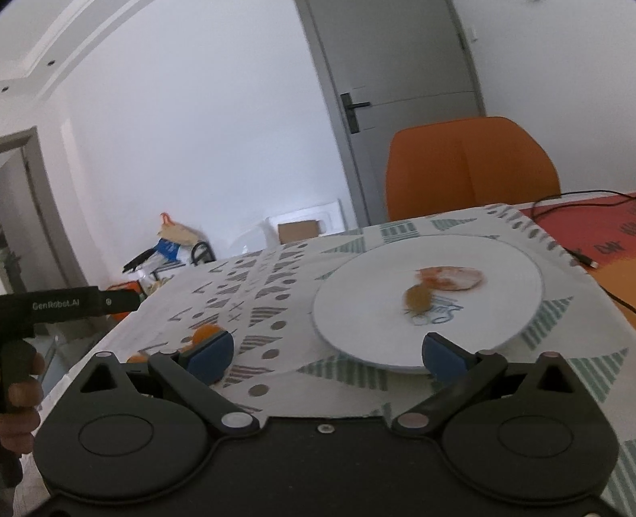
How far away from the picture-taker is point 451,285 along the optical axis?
27.6 centimetres

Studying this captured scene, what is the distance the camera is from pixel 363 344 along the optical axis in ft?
0.79

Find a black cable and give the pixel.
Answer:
(578, 253)

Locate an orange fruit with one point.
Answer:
(207,332)

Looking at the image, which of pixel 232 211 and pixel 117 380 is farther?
pixel 232 211

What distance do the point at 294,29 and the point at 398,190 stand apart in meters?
1.39

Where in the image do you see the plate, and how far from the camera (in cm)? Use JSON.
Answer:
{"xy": [357, 310], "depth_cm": 28.8}

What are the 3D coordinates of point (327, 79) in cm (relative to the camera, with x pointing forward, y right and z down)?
(146.5, 4.7, -99.4)

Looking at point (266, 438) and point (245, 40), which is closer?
point (266, 438)

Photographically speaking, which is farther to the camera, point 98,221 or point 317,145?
point 98,221

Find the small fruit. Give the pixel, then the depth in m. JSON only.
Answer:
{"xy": [418, 298], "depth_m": 0.270}

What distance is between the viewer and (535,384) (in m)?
0.06

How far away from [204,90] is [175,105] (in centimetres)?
24.1

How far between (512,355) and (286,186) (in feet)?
5.54

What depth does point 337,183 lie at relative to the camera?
1710mm

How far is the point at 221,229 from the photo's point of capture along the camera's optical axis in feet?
6.38

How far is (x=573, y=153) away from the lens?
0.72 m

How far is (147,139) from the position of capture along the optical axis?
1752 millimetres

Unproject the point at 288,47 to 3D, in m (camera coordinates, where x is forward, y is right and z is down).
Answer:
(1.415, -0.178, -1.214)

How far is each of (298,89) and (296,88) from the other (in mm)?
15

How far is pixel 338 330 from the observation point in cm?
24.9
